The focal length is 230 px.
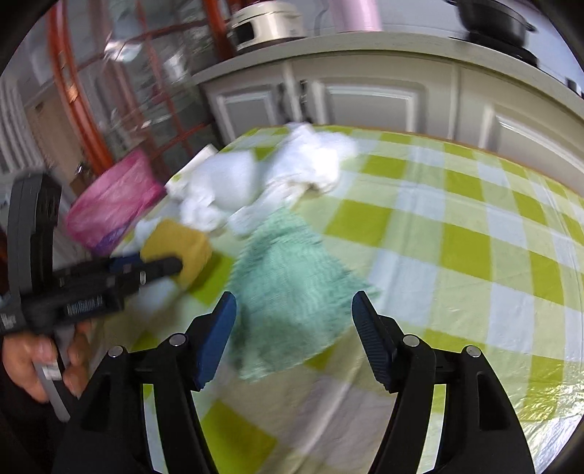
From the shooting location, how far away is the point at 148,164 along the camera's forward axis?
1.232 feet

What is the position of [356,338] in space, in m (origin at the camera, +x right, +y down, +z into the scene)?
(0.044, 0.068, 0.142)

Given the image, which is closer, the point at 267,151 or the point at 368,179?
the point at 368,179

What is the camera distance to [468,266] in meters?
0.153

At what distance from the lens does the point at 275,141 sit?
15.88 inches

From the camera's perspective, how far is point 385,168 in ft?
0.883

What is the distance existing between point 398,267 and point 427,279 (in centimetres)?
2.8

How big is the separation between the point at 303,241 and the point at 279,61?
1.602 feet

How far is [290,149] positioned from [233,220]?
0.313 ft

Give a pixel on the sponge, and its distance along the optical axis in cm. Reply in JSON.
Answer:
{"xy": [182, 248], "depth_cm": 17.5}

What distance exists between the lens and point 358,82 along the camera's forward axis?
37.6 cm

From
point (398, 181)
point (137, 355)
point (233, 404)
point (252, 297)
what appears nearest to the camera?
point (137, 355)

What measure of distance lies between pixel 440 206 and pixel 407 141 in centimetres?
17.0

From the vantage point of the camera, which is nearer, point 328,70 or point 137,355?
point 137,355

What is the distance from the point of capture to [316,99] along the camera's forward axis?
0.460m

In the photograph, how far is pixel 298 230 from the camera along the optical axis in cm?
21.0

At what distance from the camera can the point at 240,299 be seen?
0.569 feet

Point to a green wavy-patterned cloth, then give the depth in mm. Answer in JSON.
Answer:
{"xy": [285, 262], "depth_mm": 183}

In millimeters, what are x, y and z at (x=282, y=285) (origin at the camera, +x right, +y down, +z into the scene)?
(-8, 35, 172)
